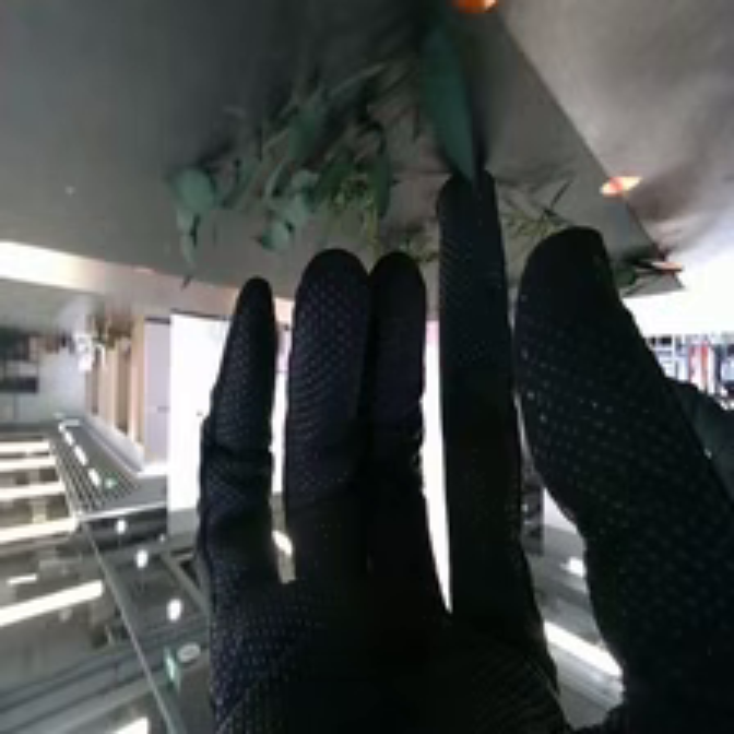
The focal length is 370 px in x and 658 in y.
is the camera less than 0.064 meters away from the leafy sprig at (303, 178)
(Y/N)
N

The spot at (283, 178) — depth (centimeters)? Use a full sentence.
In this image, the depth of the spot at (283, 178) is roughly 15.3 centimeters.

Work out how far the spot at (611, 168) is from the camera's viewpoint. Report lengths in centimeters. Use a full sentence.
The estimated depth of the spot at (611, 168) from the camera is 14.0 centimeters.

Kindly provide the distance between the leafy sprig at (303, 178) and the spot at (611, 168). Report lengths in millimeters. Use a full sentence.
Measured in 3D, the distance from the leafy sprig at (303, 178) to the spot at (611, 168) is 120 millimeters.

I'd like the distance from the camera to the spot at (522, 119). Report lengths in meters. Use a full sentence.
The estimated depth of the spot at (522, 119) from the camera is 0.117 meters.

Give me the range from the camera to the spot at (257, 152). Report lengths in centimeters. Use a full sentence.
From where the picture was taken, the spot at (257, 152) is about 13.4 centimeters away.

